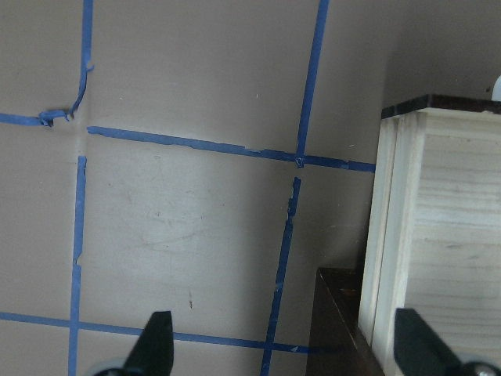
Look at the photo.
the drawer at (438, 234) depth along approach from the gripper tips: 0.149 m
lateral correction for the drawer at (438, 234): Right
